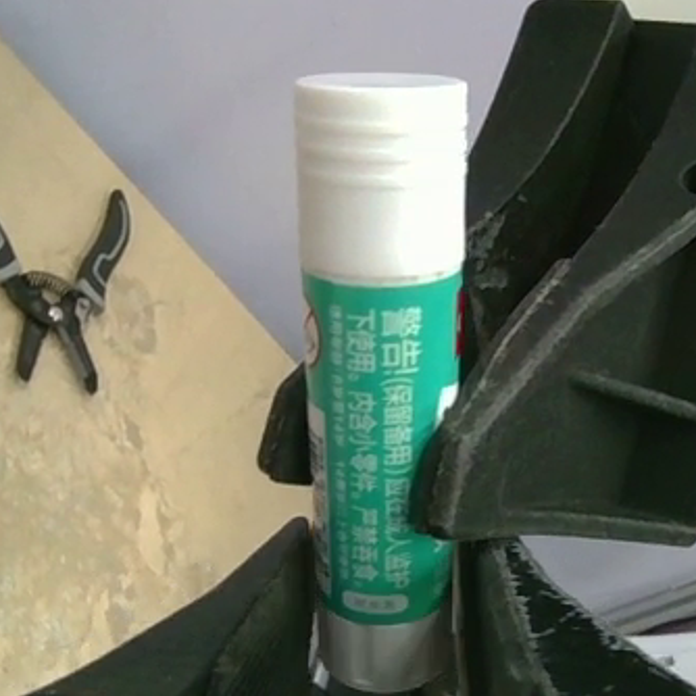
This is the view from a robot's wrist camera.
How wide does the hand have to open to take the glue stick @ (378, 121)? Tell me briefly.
1.8 cm, roughly.

